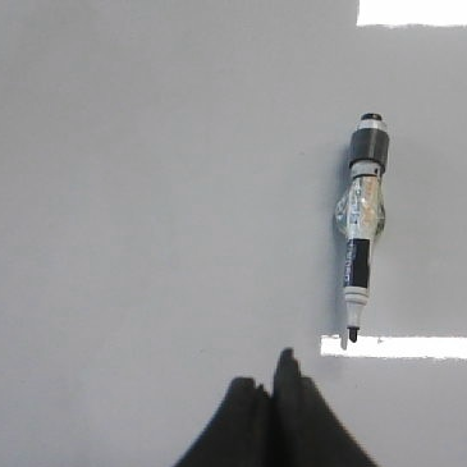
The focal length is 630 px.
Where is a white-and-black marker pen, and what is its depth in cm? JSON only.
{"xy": [360, 207], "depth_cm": 36.9}
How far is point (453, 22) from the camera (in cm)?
41.9
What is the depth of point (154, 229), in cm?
38.8
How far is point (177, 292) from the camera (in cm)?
38.0
